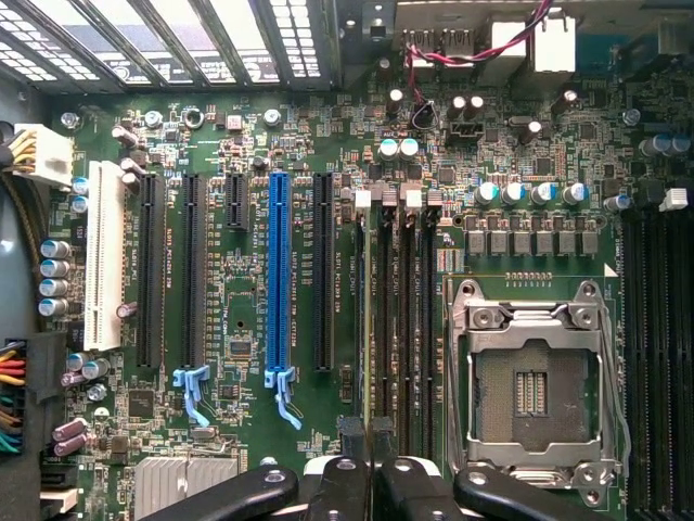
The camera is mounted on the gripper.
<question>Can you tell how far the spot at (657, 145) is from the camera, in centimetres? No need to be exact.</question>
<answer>Approximately 20 centimetres.</answer>
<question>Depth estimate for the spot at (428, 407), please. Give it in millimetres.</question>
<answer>Somewhere near 198 millimetres.</answer>
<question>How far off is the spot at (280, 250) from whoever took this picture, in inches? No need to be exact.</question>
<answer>I'd say 8 inches.</answer>
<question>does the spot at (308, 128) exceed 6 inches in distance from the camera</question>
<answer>Yep.</answer>
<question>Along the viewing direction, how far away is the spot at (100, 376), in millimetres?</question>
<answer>That's 200 millimetres.</answer>
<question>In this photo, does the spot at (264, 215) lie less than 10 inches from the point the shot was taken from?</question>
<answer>Yep.</answer>
